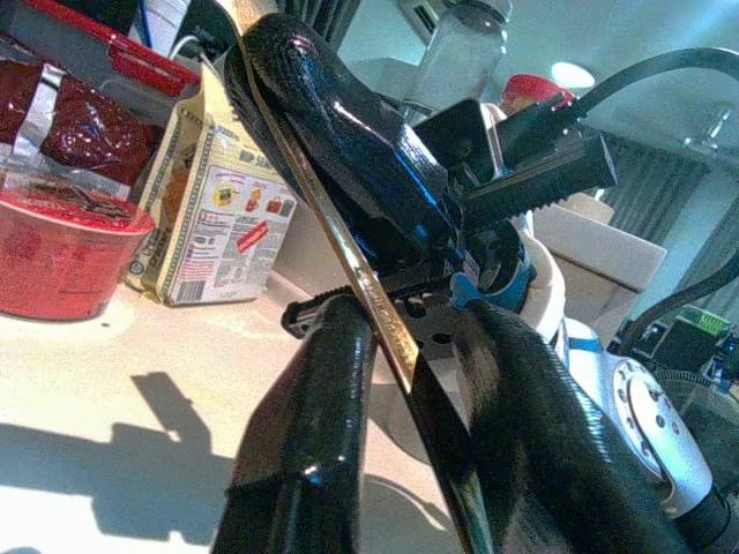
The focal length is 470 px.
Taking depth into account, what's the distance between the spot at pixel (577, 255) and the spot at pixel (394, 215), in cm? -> 32.9 centimetres
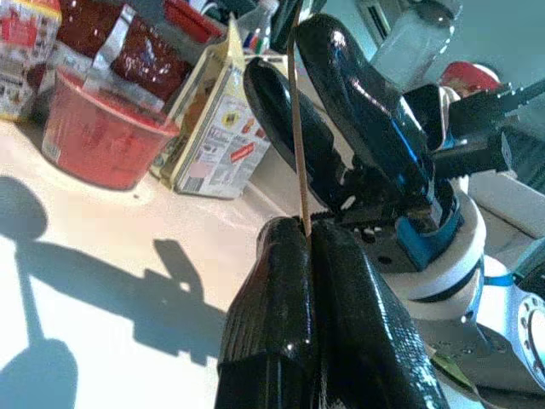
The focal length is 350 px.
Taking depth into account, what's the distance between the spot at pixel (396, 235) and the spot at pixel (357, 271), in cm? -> 6.2 centimetres
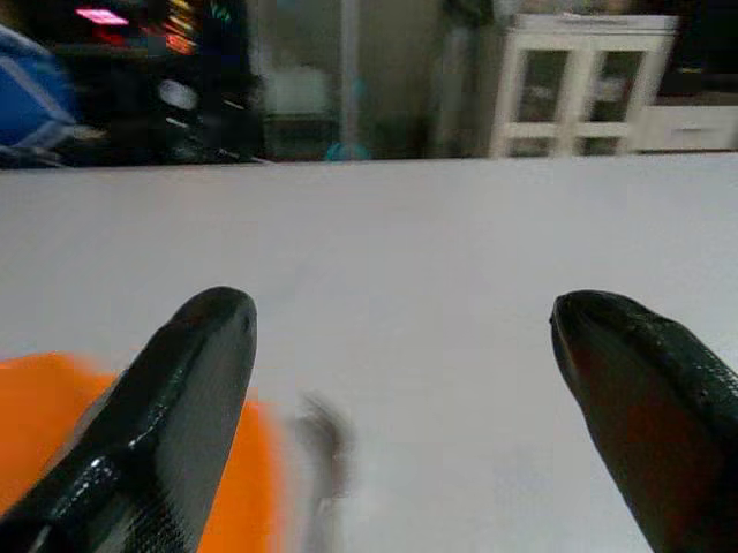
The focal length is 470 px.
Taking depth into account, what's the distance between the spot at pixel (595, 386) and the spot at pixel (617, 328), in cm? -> 1.4 centimetres
